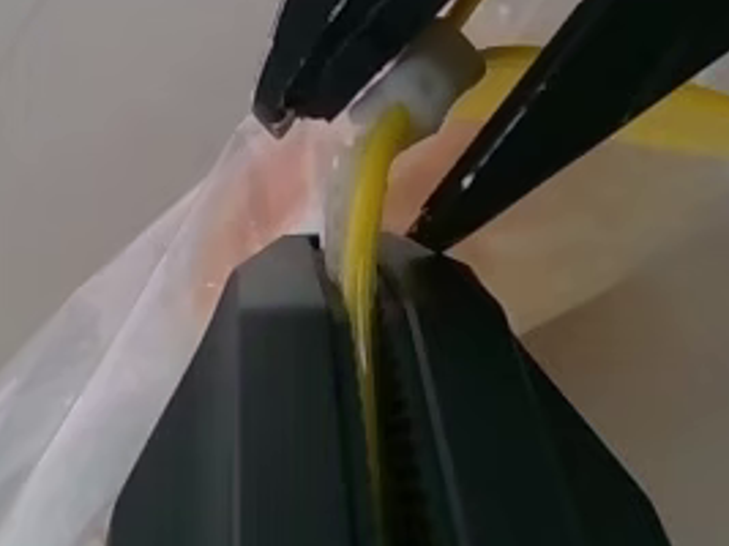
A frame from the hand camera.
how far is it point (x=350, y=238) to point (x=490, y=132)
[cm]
2

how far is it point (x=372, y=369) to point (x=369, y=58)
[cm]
3

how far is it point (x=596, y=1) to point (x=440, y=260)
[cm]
3

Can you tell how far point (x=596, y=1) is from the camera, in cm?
9

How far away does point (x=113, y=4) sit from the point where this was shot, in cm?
36

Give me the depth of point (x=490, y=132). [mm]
97

